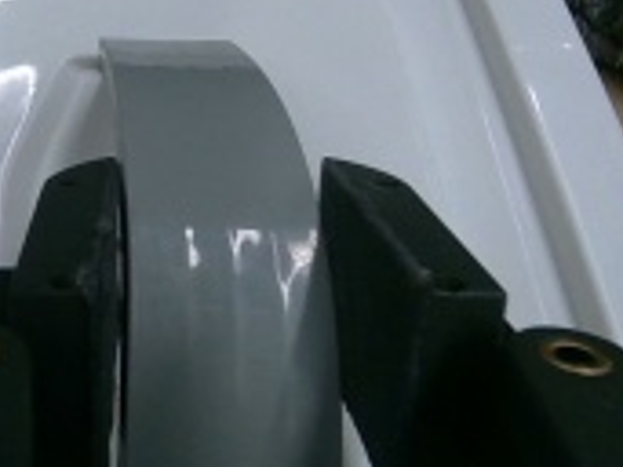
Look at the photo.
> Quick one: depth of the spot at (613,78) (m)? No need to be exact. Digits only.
0.34
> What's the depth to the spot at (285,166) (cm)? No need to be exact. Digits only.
9
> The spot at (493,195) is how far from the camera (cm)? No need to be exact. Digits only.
14
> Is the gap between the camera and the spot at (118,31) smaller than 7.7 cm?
No
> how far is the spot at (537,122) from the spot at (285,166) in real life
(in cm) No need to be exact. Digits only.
7
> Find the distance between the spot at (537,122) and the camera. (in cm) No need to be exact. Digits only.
14
